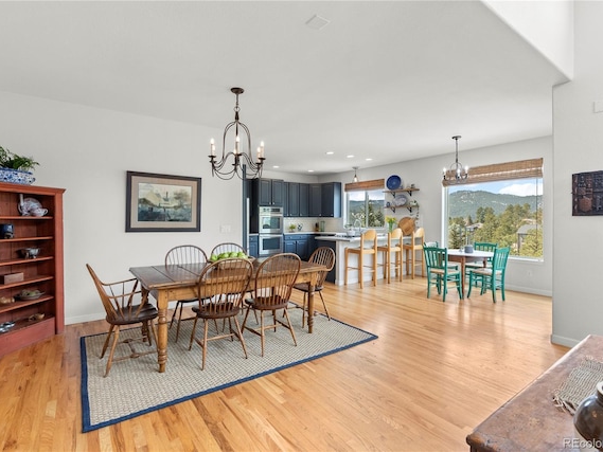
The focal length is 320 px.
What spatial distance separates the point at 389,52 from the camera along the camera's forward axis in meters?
2.61

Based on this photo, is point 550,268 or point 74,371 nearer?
point 74,371

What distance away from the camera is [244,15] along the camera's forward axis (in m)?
2.14

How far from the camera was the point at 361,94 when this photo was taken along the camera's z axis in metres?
3.48

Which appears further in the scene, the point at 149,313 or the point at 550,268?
the point at 550,268

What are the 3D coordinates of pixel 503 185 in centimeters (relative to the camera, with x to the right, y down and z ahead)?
(366, -73, 593)

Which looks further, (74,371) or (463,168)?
(463,168)

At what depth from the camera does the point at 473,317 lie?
4147 millimetres

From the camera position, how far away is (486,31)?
2.33m

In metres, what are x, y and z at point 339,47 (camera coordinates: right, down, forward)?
(0.30, -1.40, 2.53)

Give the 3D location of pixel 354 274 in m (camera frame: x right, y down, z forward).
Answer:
(1.02, 0.95, 6.25)

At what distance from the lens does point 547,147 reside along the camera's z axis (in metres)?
5.28

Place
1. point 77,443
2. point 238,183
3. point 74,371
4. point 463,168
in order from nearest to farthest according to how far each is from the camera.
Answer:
point 77,443, point 74,371, point 238,183, point 463,168

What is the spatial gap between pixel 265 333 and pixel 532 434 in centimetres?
302

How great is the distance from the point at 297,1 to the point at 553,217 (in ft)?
10.3

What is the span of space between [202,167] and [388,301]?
3387 millimetres

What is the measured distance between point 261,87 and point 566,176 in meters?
3.10

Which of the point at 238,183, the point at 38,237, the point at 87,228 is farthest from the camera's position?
the point at 238,183

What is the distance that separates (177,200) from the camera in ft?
14.3

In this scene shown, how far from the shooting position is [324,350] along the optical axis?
302 cm

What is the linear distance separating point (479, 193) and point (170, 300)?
234 inches

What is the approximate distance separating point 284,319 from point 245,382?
156 cm

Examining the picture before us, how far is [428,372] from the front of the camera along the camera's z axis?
263 centimetres
